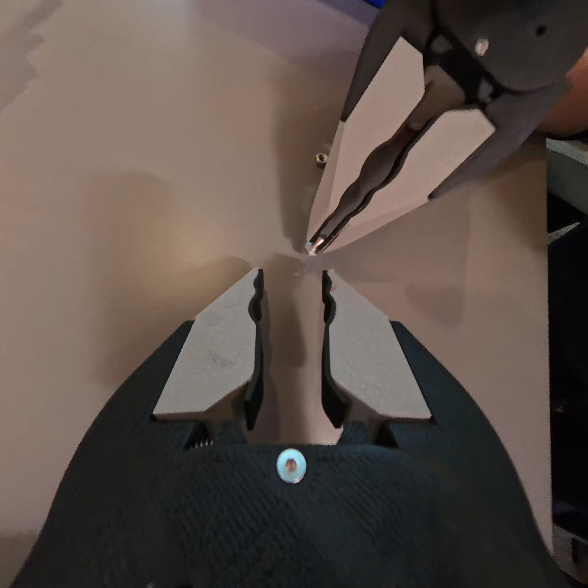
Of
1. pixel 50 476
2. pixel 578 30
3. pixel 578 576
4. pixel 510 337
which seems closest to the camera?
pixel 578 30

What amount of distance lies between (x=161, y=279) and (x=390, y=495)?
0.160 metres

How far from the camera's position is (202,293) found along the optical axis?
0.162 meters

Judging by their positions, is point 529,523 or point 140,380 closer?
point 529,523

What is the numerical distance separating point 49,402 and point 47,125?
0.179m

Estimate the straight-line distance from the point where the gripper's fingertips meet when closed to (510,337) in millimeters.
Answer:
191

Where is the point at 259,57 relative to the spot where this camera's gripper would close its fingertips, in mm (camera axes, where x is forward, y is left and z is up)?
(67, 30, 196)

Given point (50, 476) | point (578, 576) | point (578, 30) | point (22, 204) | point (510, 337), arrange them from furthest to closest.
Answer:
point (578, 576) > point (510, 337) > point (22, 204) > point (50, 476) > point (578, 30)

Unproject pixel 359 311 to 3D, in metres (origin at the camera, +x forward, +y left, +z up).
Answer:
(0.099, -0.026, -0.007)

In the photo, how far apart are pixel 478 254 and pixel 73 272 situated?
0.303 m

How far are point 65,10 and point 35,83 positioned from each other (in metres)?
0.075

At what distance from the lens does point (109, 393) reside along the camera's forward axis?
13.8cm

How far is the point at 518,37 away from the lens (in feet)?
0.348

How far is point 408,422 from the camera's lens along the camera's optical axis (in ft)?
0.203

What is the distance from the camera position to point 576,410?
0.229 meters

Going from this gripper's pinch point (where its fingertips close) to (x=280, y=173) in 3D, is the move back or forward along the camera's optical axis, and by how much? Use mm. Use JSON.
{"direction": "forward", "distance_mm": 43}

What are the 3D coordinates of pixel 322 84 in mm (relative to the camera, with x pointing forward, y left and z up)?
(227, -26, 193)

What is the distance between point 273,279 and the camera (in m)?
0.174

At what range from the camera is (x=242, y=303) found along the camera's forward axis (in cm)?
10.3

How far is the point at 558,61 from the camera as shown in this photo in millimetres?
107

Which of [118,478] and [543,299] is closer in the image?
[118,478]

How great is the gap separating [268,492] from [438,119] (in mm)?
162

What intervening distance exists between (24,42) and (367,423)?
0.323 metres

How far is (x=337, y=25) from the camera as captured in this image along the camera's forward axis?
0.819ft

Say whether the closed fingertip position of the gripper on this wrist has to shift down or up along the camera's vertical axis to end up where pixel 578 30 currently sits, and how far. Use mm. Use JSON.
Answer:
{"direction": "up", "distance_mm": 96}

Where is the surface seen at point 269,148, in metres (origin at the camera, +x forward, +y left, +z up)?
(0.199, 0.020, 0.117)
